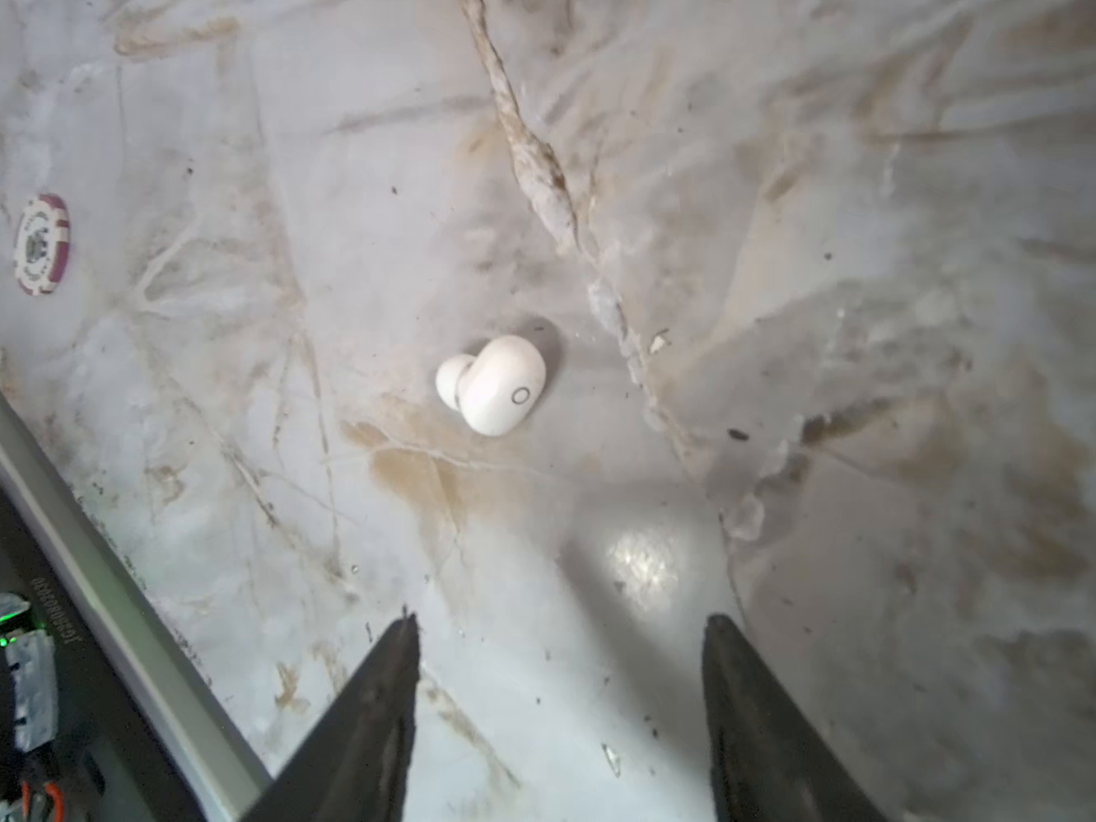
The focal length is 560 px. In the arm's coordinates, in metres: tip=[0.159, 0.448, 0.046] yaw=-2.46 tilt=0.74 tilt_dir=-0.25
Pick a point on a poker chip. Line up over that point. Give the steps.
Poker chip: pixel (42, 242)
Spot straight below the gripper: (612, 597)
Offset right in the image ≈ -0.249 m
Offset up in the image ≈ 0.099 m
Image right, in the arm's axes = (cos(yaw), sin(yaw)) = (cos(-2.46), sin(-2.46)) = (-0.777, -0.630)
Image up, in the arm's axes = (-sin(yaw), cos(yaw)) = (0.630, -0.777)
Move = offset right · image right + offset up · image up = -0.249 · (-0.777, -0.630) + 0.099 · (0.630, -0.777) = (0.256, 0.080) m
Target = tip + move = (0.159, 0.448) + (0.256, 0.080) = (0.415, 0.528) m
Distance to move = √(0.256² + 0.080²) = 0.268 m
Lined up already (within 0.02 m)? 0.268 ≥ 0.02, so no
